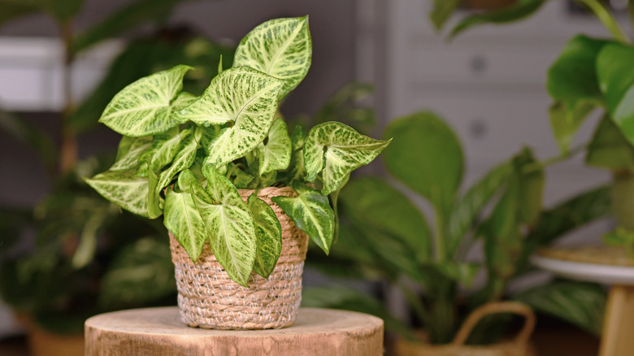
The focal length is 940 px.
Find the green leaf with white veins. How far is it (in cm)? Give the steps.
Position in the image: (227, 224)
Endpoints: (206, 169), (248, 281)
Span in pixels = √((248 − 206)² + (281 − 169)²) = 120 px
Physical span ≈ 10.5 cm
Distance from the camera = focal length × physical span ÷ span in pixels = 940 × 10.5 ÷ 120 = 82.2 cm
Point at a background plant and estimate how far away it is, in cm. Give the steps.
Position in the image: (453, 236)
Endpoints: (343, 222), (604, 293)
Span in pixels = √((604 − 343)² + (293 − 222)²) = 270 px
Physical span ≈ 46.1 cm
Distance from the camera = focal length × physical span ÷ span in pixels = 940 × 46.1 ÷ 270 = 160.5 cm
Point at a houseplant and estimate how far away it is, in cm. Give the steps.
Position in the image: (230, 165)
Endpoints: (240, 43), (240, 326)
Span in pixels = 326 − 43 = 283 px
Physical span ≈ 25.6 cm
Distance from the camera = focal length × physical span ÷ span in pixels = 940 × 25.6 ÷ 283 = 85.0 cm
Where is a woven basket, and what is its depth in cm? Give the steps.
Position in the image: (238, 299)
Endpoints: (181, 314), (306, 249)
Span in pixels = √((306 − 181)² + (314 − 249)²) = 141 px
Physical span ≈ 12.9 cm
Distance from the camera = focal length × physical span ÷ span in pixels = 940 × 12.9 ÷ 141 = 86.0 cm
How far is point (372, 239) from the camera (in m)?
1.557
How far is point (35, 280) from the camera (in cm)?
187.1
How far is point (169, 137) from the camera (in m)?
0.874
